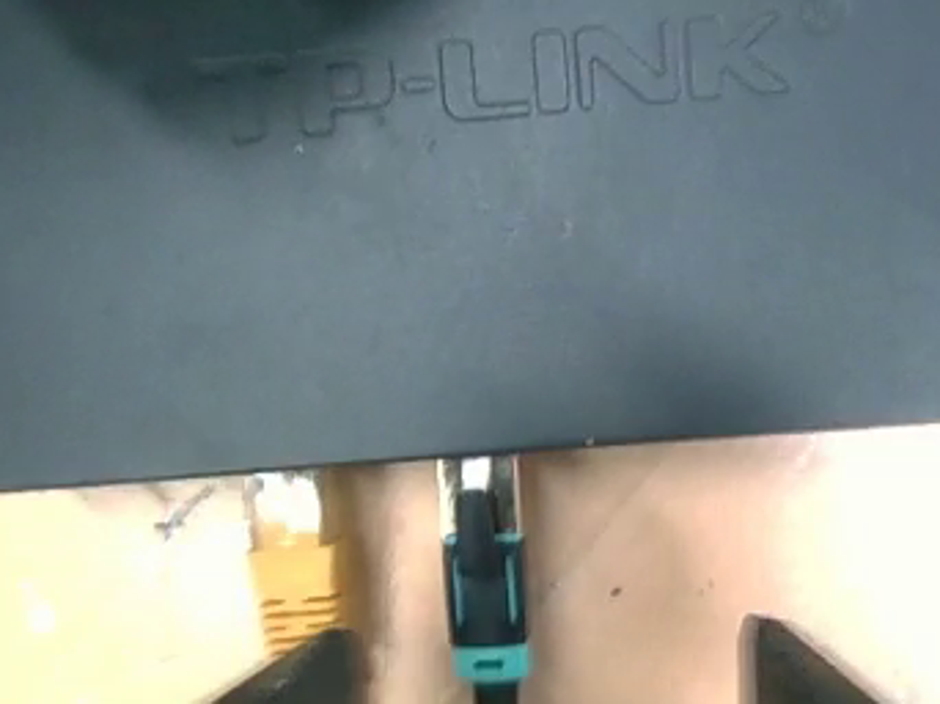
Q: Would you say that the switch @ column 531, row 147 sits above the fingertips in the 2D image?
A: yes
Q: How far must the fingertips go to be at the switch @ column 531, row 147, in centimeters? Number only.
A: 6.6
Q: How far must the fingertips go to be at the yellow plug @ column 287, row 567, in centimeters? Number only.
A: 4.2
